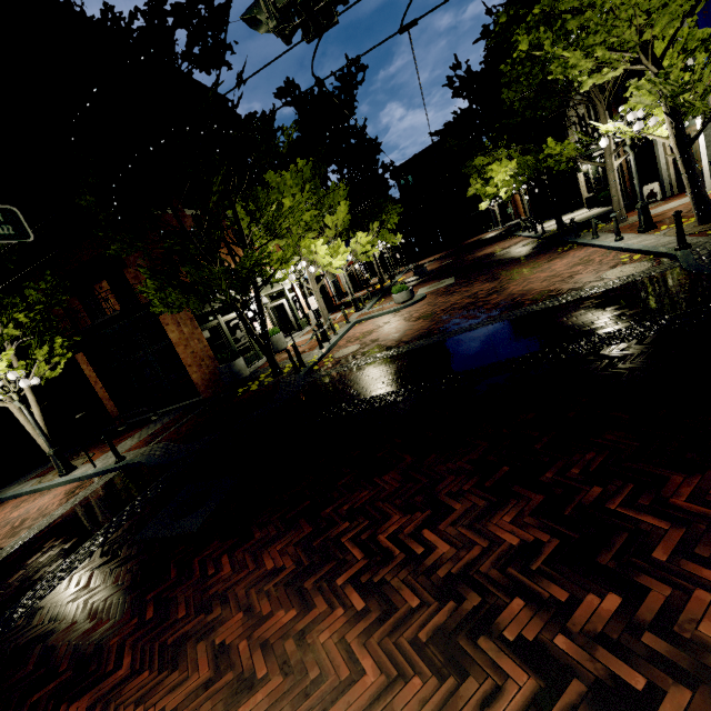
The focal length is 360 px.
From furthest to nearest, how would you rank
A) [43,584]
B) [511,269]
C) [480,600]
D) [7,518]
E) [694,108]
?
[511,269] > [7,518] > [694,108] > [43,584] > [480,600]

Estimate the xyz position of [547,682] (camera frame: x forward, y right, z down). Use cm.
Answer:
(206, 111, 189)

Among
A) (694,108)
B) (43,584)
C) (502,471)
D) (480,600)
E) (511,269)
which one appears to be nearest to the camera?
(480,600)

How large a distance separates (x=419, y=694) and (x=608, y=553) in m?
1.64

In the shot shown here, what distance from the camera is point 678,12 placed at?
7293 mm

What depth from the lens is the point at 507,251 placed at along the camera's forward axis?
2083 centimetres

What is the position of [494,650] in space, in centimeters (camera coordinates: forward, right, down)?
(230, 90, 191)

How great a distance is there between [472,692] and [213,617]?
2.55 metres

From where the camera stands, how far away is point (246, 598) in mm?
3562

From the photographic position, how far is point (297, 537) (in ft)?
13.6

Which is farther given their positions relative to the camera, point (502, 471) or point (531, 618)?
point (502, 471)

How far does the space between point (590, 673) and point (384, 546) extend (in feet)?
5.92

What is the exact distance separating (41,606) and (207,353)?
9.77 meters

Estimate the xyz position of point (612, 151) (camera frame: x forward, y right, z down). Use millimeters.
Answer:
(13391, 9687, -7679)

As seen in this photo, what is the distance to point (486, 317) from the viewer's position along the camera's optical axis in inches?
380

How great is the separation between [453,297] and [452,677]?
514 inches

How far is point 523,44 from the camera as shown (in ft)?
29.7

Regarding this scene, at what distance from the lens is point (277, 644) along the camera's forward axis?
2949mm

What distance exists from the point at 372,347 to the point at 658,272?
727cm

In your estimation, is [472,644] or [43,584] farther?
[43,584]

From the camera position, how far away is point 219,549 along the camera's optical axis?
4.50 metres

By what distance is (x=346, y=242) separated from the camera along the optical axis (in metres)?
23.3
